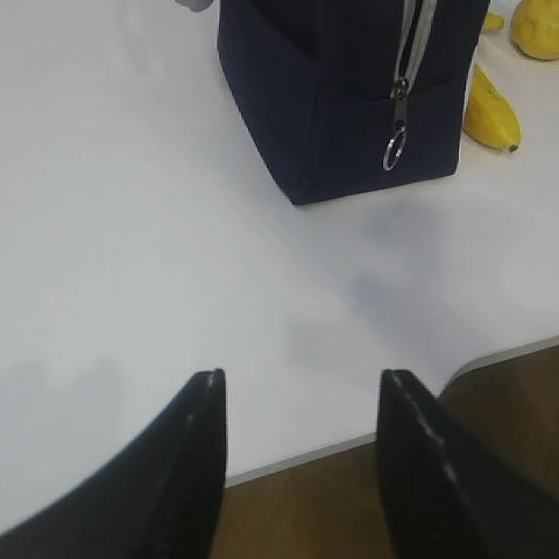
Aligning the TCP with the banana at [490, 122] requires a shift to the right.
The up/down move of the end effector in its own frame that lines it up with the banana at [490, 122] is 1.0 centimetres up.
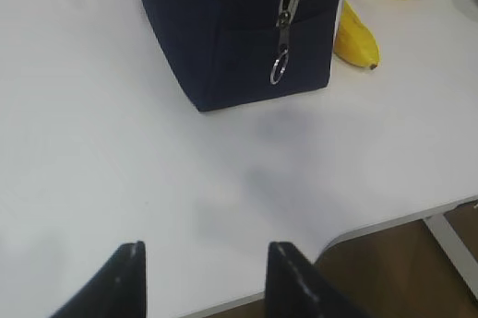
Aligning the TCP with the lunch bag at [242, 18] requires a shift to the right.
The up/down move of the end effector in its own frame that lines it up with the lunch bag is 4.5 centimetres up.
